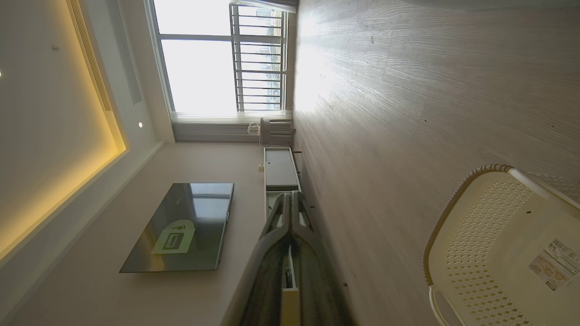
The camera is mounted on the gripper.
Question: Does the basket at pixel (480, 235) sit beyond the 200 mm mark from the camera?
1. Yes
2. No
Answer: 1

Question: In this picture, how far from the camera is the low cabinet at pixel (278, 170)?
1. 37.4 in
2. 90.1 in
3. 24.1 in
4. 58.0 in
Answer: 2

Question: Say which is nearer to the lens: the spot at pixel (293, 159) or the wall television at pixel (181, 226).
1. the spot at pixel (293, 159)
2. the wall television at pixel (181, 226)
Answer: 2

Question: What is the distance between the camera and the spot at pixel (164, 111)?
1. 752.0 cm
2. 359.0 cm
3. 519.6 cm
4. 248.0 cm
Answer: 2

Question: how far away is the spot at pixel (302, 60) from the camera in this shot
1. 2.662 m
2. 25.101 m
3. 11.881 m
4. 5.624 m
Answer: 1

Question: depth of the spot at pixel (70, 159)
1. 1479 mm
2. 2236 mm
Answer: 2

